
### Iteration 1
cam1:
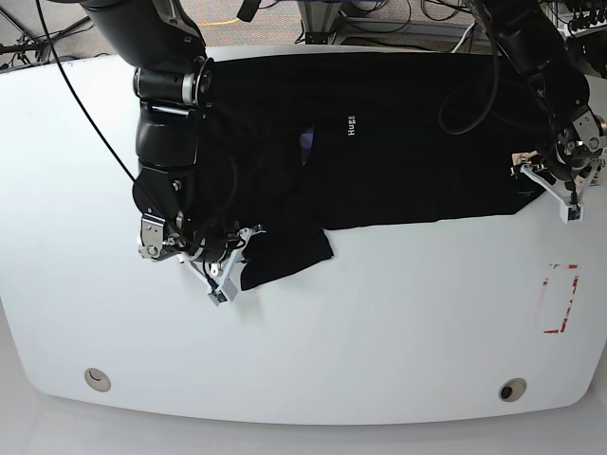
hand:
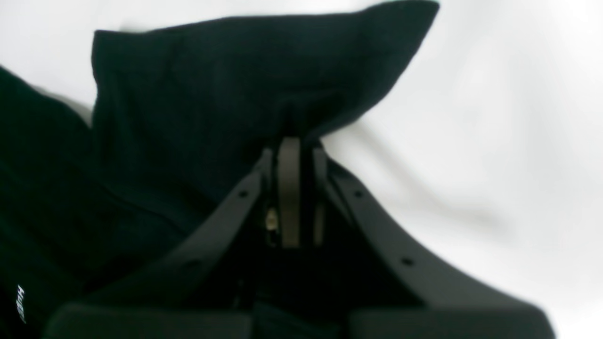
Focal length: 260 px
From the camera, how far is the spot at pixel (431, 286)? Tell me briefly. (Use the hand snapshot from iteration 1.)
Roughly 1.9 inches from the viewpoint.
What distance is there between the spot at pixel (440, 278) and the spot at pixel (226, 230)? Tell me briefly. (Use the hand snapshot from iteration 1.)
I get 1.9 inches.

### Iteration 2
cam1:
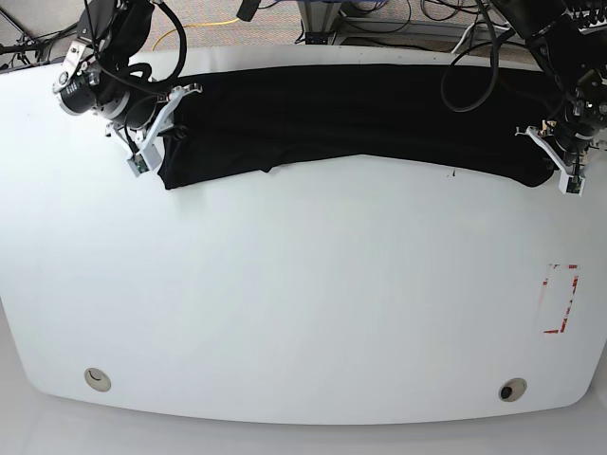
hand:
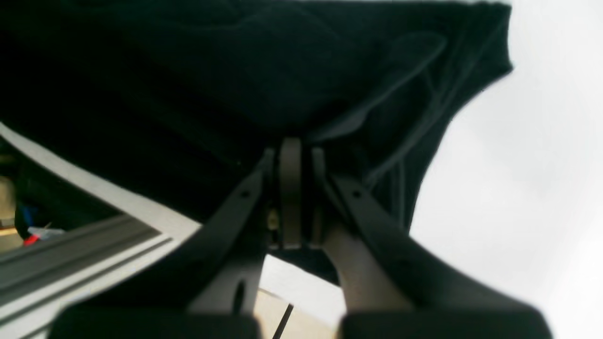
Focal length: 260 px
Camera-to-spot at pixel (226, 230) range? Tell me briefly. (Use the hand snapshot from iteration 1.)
Looks like 2.6 inches.
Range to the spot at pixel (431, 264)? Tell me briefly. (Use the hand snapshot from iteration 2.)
Approximately 2.2 inches.
